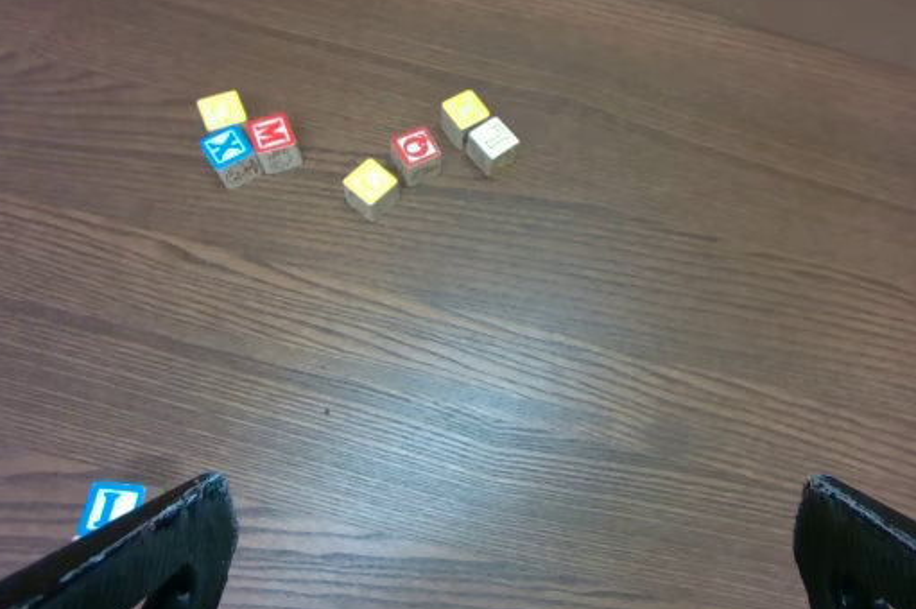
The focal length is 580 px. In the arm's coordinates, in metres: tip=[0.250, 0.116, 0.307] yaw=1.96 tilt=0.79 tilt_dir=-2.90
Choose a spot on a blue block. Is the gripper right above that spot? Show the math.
Blue block: at (115, 498)
Going straight down, the gripper lands at: (442, 505)
Error right in the picture: about -0.193 m
Error up in the picture: about 0.001 m
Picture right, in the arm's axes = (cos(yaw), sin(yaw)) = (cos(1.96), sin(1.96)) = (-0.379, 0.925)
Picture up, in the arm's axes = (-sin(yaw), cos(yaw)) = (-0.925, -0.379)
Move = error right * picture right + error up * picture up = -0.193 * (-0.379, 0.925) + 0.001 * (-0.925, -0.379) = (0.072, -0.179) m
New position = tip + move = (0.250, 0.116) + (0.072, -0.179) = (0.322, -0.063) m
Distance to move = sqrt(0.072^2 + (-0.179)^2) = 0.193 m
Lined up (within 0.02 m)? 0.193 >= 0.02, so no
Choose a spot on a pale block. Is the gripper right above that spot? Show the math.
Pale block: at (493, 144)
Going straight down, the gripper lands at: (442, 505)
Error right in the picture: about 0.028 m
Error up in the picture: about 0.268 m
Picture right, in the arm's axes = (cos(yaw), sin(yaw)) = (cos(1.96), sin(1.96)) = (-0.379, 0.925)
Picture up, in the arm's axes = (-sin(yaw), cos(yaw)) = (-0.925, -0.379)
Move = error right * picture right + error up * picture up = 0.028 * (-0.379, 0.925) + 0.268 * (-0.925, -0.379) = (-0.259, -0.076) m
New position = tip + move = (0.250, 0.116) + (-0.259, -0.076) = (-0.009, 0.040) m
Distance to move = sqrt((-0.259)^2 + (-0.076)^2) = 0.270 m
Lined up (within 0.02 m)? 0.270 >= 0.02, so no
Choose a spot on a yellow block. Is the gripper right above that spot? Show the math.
Yellow block: at (223, 110)
Going straight down, the gripper lands at: (442, 505)
Error right in the picture: about -0.179 m
Error up in the picture: about 0.280 m
Picture right, in the arm's axes = (cos(yaw), sin(yaw)) = (cos(1.96), sin(1.96)) = (-0.379, 0.925)
Picture up, in the arm's axes = (-sin(yaw), cos(yaw)) = (-0.925, -0.379)
Move = error right * picture right + error up * picture up = -0.179 * (-0.379, 0.925) + 0.280 * (-0.925, -0.379) = (-0.191, -0.272) m
New position = tip + move = (0.250, 0.116) + (-0.191, -0.272) = (0.059, -0.156) m
Distance to move = sqrt((-0.191)^2 + (-0.272)^2) = 0.332 m
Lined up (within 0.02 m)? 0.332 >= 0.02, so no
